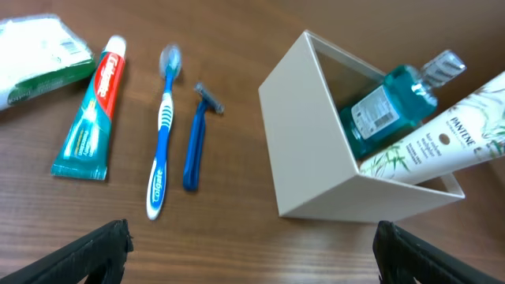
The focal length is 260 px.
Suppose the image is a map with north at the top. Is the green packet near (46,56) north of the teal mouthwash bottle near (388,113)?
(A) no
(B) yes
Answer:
B
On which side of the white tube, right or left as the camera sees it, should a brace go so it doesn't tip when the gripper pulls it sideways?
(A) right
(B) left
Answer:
B
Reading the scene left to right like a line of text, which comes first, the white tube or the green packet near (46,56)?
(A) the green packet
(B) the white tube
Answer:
A
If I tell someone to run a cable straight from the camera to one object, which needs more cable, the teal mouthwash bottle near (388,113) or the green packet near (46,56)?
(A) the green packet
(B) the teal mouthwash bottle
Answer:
B
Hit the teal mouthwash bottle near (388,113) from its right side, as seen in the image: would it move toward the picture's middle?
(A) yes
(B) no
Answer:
A
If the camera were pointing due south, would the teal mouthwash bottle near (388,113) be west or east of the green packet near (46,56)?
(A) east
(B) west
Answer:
B
